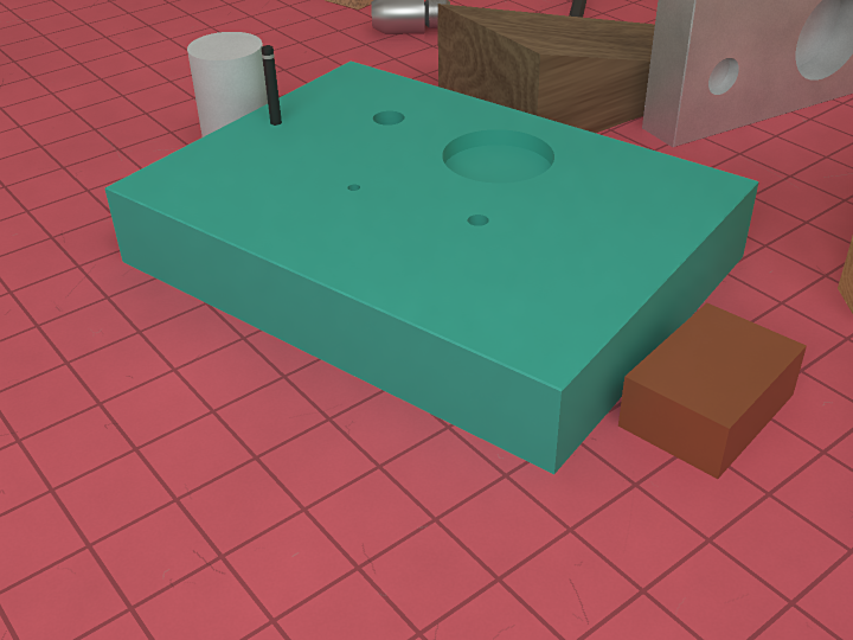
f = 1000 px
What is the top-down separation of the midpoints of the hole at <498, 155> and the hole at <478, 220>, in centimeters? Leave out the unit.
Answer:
4.6
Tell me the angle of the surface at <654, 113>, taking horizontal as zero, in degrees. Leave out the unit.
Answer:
90
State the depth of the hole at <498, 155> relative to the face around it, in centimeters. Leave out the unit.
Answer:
0.7
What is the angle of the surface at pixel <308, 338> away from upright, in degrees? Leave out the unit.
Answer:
0
